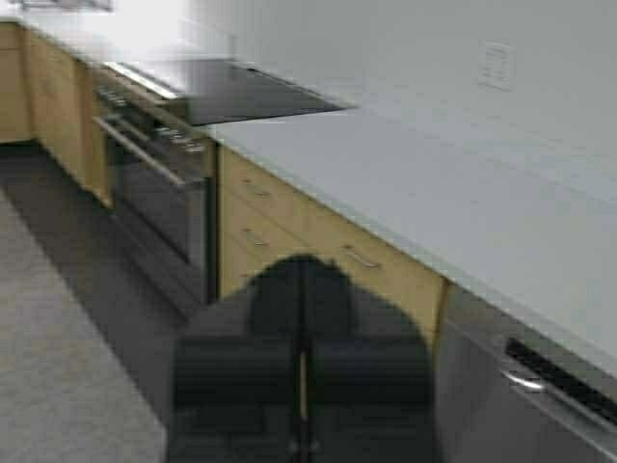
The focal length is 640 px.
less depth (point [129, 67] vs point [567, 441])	Point [567, 441]
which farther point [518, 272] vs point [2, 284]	Point [2, 284]
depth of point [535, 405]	1.04 meters
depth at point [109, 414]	1.73 meters
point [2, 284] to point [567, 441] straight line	1.94 meters
